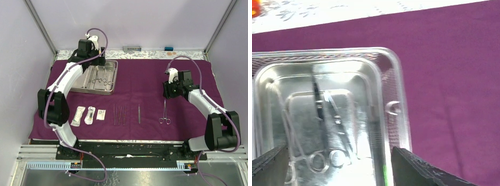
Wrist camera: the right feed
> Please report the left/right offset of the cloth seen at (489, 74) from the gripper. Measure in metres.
0.235 m right
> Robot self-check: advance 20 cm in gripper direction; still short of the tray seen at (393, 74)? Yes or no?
no
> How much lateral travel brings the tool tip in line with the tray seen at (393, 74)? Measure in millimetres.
64 mm right
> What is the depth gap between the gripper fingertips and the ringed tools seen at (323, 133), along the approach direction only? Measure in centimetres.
about 11.6 cm
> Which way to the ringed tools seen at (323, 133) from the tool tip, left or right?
left
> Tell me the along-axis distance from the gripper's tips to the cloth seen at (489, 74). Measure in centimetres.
about 21.2 cm
